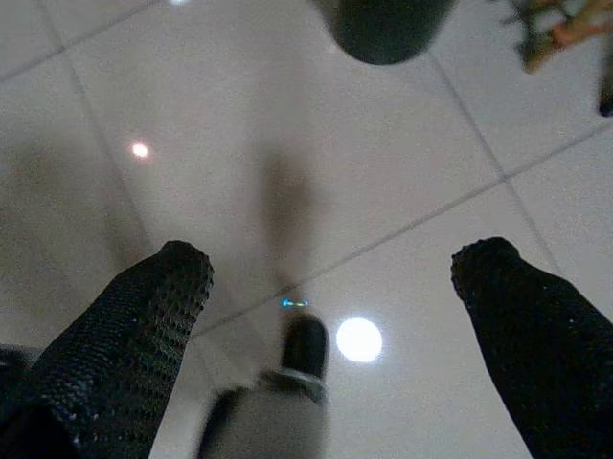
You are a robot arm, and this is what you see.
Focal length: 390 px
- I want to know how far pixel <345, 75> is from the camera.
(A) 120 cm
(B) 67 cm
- B
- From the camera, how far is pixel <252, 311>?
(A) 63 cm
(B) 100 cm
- A
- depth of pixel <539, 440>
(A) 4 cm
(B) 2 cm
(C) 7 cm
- C
